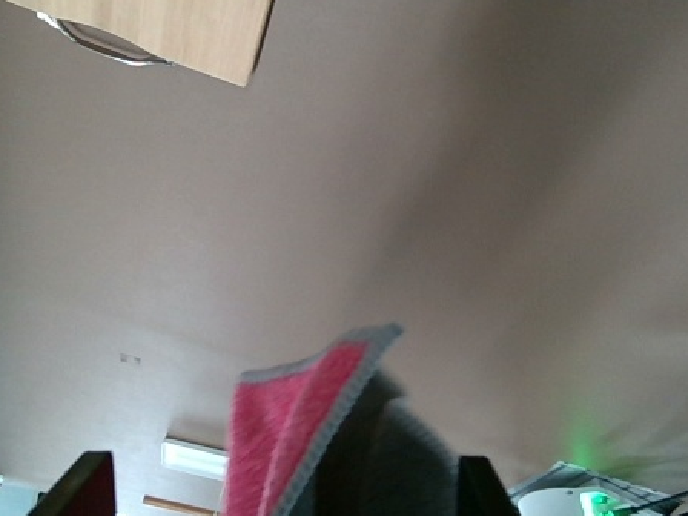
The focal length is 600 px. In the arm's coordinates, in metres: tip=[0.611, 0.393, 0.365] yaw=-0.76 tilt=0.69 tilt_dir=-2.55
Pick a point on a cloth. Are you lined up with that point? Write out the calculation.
Cloth: pixel (297, 495)
Where the gripper would land if it went straight down: (312, 372)
Offset right in the picture ≈ 0.006 m (measured in the arm's xy plane; from this camera angle, the point appears left of the landing spot)
Offset up in the picture ≈ 0.022 m (measured in the arm's xy plane; from this camera angle, the point appears below the landing spot)
Picture right, in the arm's axes = (cos(yaw), sin(yaw)) = (cos(-0.76), sin(-0.76)) = (0.725, -0.689)
Picture up, in the arm's axes = (-sin(yaw), cos(yaw)) = (0.689, 0.725)
Move = offset right · picture right + offset up · picture up = 0.006 · (0.725, -0.689) + 0.022 · (0.689, 0.725) = (0.020, 0.012) m
Goal = tip + move = (0.611, 0.393) + (0.020, 0.012) = (0.631, 0.405) m
Distance to move = √(0.020² + 0.012²) = 0.023 m
Lined up (within 0.02 m)? 0.023 ≥ 0.02, so no
